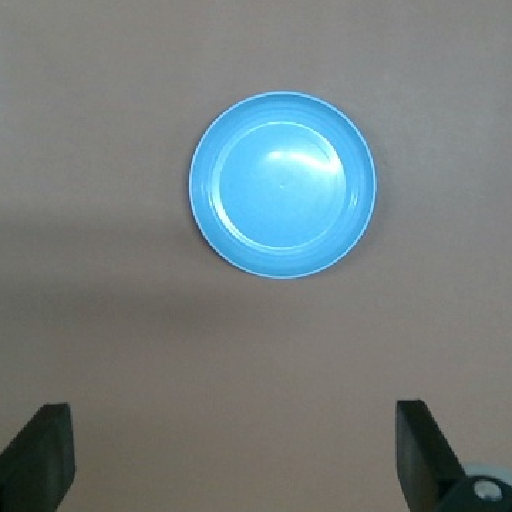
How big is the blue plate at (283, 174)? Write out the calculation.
Actual size ≈ 19.7 cm
Opposite edges: (217, 251), (348, 119)
Size in the image = √((348 − 217)² + (251 − 119)²) = 186 px
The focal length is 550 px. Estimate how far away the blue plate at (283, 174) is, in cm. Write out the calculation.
Depth = focal length × actual size / size in the image = 550 × 19.7 / 186 = 58.3 cm
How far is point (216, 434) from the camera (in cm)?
62.0
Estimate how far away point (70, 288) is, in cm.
61.2
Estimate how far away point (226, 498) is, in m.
0.624
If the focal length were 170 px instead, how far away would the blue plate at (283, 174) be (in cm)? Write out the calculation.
Depth = focal length × actual size / size in the image = 170 × 19.7 / 186 = 18.0 cm
